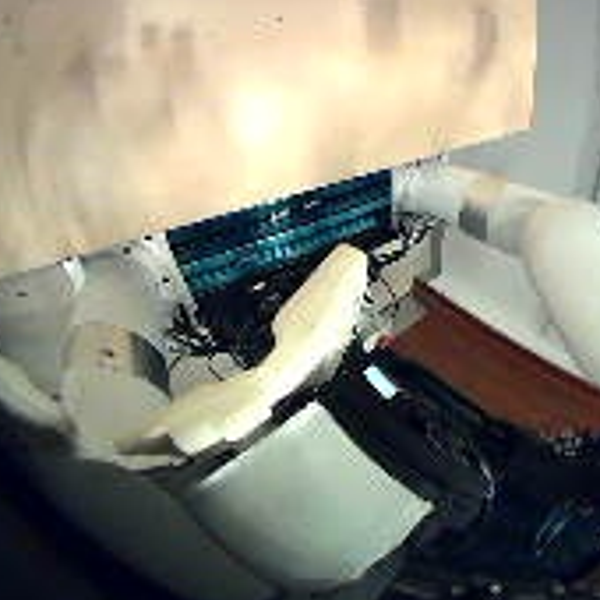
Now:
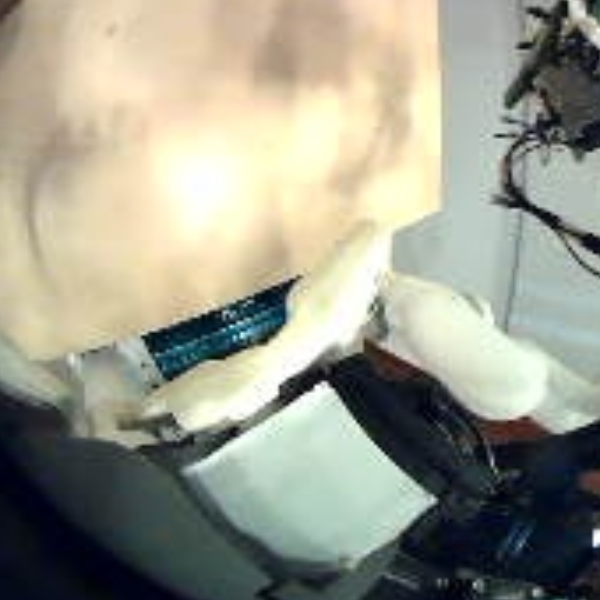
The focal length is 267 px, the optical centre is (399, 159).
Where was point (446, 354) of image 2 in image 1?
[587, 272]
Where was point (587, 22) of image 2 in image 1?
moved
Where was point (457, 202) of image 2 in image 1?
[534, 137]
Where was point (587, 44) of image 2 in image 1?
moved
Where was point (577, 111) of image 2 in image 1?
moved
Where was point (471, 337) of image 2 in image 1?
out of view
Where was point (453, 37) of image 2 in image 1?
out of view
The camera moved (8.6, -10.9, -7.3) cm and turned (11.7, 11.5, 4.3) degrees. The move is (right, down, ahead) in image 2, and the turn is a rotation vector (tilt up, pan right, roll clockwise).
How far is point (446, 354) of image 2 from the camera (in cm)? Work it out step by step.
In image 1: (587, 272)
Lens distortion: too large to triangulate
Estimated depth ≈ 28.9 cm
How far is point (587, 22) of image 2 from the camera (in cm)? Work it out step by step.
In image 1: it moved, so can't triangulate
Estimated depth ≈ 18.1 cm
